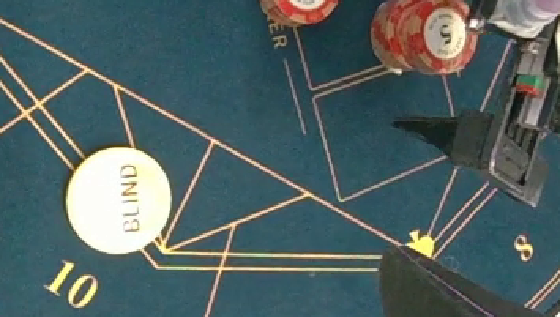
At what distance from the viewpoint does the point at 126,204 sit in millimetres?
315

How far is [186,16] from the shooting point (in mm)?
331

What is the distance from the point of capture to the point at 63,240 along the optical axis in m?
0.306

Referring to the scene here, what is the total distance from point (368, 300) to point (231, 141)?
0.124 meters

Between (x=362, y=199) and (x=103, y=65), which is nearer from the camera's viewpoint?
(x=103, y=65)

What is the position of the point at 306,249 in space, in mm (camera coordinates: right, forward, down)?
(13, 369, 49)

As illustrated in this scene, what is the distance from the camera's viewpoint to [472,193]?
0.423 m

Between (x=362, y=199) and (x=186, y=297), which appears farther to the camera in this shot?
(x=362, y=199)

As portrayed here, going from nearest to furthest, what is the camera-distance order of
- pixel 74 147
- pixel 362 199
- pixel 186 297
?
1. pixel 74 147
2. pixel 186 297
3. pixel 362 199

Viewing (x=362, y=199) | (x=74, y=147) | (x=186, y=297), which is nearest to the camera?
(x=74, y=147)

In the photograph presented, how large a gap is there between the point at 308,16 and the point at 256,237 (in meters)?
0.115

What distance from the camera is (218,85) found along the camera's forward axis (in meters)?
0.341

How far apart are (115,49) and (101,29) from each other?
0.45 inches

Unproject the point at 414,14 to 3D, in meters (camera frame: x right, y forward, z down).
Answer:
(0.068, 0.362, -0.074)

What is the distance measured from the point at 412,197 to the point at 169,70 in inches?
6.39

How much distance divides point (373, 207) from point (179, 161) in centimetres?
11.9

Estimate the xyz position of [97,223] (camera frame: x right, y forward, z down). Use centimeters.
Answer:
(-8.6, 30.9, 3.0)

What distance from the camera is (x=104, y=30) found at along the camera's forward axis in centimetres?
31.2

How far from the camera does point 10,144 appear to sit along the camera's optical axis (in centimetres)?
29.3

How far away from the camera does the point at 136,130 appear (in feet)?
1.053

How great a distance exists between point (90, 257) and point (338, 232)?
13.7 cm

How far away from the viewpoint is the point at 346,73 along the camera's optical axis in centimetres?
37.7

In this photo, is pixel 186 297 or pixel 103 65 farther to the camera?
pixel 186 297
